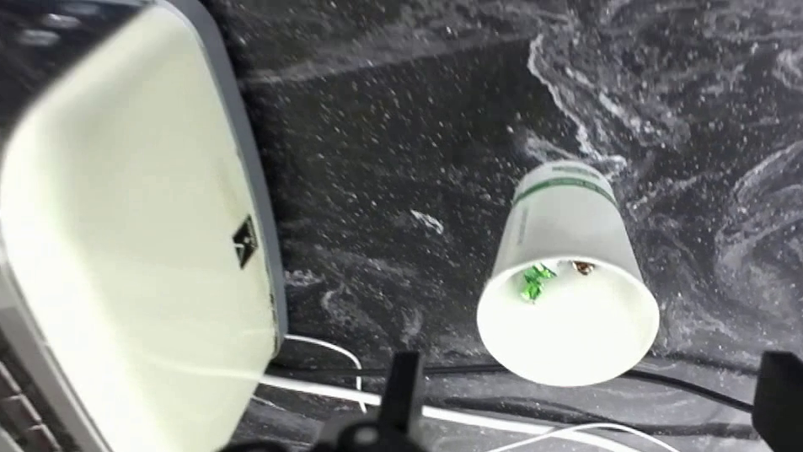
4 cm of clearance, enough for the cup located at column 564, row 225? no
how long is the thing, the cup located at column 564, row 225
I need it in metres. 0.120 m
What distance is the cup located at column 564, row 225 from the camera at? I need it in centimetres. 30.3 cm
